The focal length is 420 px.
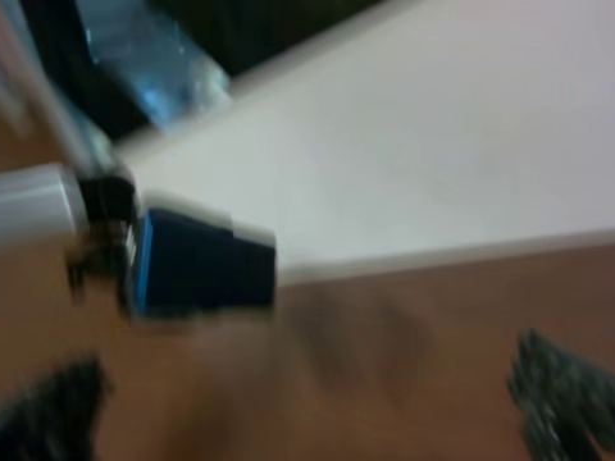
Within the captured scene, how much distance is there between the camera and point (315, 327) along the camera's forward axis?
0.635 m

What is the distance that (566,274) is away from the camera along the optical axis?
1.666 ft

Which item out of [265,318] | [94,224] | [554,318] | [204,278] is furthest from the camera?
[265,318]

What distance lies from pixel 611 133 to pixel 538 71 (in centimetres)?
11.2

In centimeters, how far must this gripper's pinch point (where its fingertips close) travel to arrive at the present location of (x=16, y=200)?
38.2

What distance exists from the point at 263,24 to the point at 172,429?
2.211 ft

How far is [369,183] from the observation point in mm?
672

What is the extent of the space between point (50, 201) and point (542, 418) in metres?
0.426

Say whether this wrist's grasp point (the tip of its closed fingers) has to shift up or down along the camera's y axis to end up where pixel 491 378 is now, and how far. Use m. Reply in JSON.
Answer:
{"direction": "down", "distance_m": 0.115}

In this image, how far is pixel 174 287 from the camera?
0.312 meters

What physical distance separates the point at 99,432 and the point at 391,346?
468 millimetres

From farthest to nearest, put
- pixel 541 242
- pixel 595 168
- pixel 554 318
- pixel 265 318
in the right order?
1. pixel 265 318
2. pixel 541 242
3. pixel 595 168
4. pixel 554 318

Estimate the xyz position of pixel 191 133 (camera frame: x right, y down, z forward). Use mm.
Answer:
(-225, -188, 796)

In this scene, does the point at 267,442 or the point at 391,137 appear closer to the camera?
the point at 267,442

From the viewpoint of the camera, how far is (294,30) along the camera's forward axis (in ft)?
2.316

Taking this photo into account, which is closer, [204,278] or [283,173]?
[204,278]

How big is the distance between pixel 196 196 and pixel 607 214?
70.5 centimetres

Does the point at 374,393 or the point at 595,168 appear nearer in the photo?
the point at 374,393

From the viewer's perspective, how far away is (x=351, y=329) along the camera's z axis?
0.595 metres

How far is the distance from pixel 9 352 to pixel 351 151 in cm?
82.2

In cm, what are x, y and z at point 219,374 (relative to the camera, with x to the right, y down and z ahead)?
(-13.4, 22.0, 63.0)

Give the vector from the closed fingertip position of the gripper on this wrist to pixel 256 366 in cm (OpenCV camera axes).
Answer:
(-7.1, 16.7, 51.5)

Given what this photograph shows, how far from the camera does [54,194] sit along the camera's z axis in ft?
1.275

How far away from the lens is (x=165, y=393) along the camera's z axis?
25.41 inches

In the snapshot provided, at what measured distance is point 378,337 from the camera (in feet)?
1.812

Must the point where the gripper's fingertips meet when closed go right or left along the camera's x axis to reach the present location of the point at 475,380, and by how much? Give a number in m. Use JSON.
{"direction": "right", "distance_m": 0.175}

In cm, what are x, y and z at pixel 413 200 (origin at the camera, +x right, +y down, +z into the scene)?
(16.3, -4.7, 65.2)
